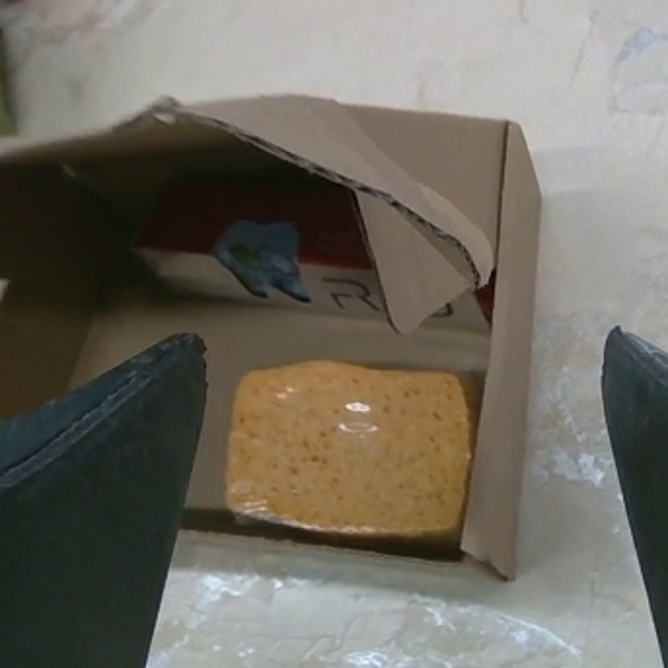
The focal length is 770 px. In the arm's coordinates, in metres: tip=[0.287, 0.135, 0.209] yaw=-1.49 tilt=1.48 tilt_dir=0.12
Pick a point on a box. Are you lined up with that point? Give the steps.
Box: at (34, 215)
Going straight down, the gripper lands at: (576, 559)
Offset right in the image ≈ -0.238 m
Offset up in the image ≈ 0.165 m
Image right, in the arm's axes = (cos(yaw), sin(yaw)) = (cos(-1.49), sin(-1.49)) = (0.081, -0.997)
Image up, in the arm's axes = (-sin(yaw), cos(yaw)) = (0.997, 0.081)
Move = offset right × image right + offset up × image up = -0.238 × (0.081, -0.997) + 0.165 × (0.997, 0.081) = (0.145, 0.251) m
Target = tip + move = (0.287, 0.135) + (0.145, 0.251) = (0.432, 0.386) m
Length of the move = √(0.145² + 0.251²) = 0.290 m
Lined up (within 0.02 m)? 0.290 ≥ 0.02, so no
